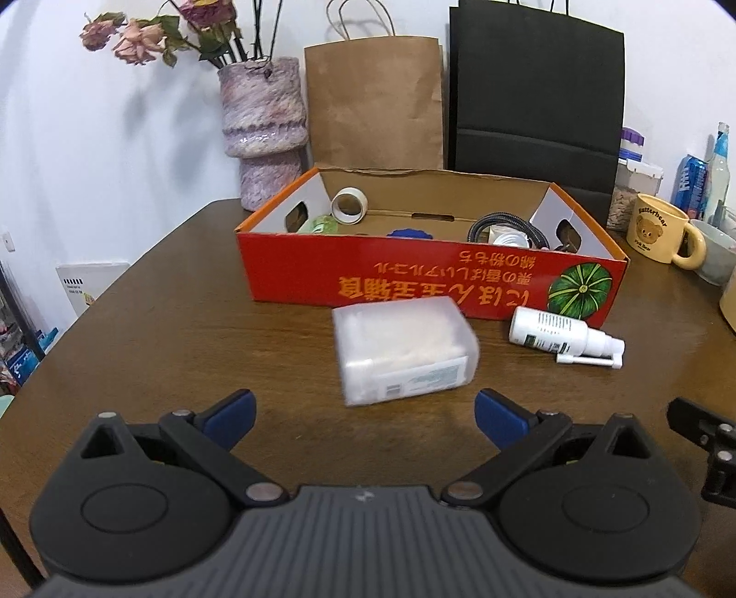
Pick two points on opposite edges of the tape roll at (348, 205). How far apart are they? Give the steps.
Actual size: about 5.0 cm
Edge pixels: (349, 187), (349, 224)
Apparent size = 224 - 187 = 37 px
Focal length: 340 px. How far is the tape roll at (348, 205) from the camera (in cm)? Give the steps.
Depth = focal length * actual size / apparent size = 340 * 5.0 / 37 = 45.9 cm
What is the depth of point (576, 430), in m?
0.084
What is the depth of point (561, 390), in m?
0.211
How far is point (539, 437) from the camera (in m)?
0.079
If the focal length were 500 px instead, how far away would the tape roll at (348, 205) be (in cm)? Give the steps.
Depth = focal length * actual size / apparent size = 500 * 5.0 / 37 = 67.6 cm
